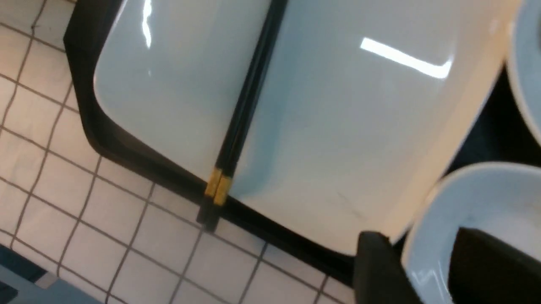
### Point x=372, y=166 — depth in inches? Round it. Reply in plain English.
The z-distance from the camera to point x=372, y=166 is 10 in.

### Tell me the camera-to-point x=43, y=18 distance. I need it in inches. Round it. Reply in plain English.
From the lens, point x=43, y=18 is about 12 in away.

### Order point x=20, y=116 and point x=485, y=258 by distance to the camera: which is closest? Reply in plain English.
Of point x=20, y=116 and point x=485, y=258, the one in front from the camera's view is point x=485, y=258.

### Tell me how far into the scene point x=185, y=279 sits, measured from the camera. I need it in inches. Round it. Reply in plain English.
Point x=185, y=279 sits 11 in from the camera.

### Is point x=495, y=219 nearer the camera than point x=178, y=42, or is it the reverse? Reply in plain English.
Of point x=495, y=219 and point x=178, y=42, the one in front from the camera's view is point x=495, y=219.

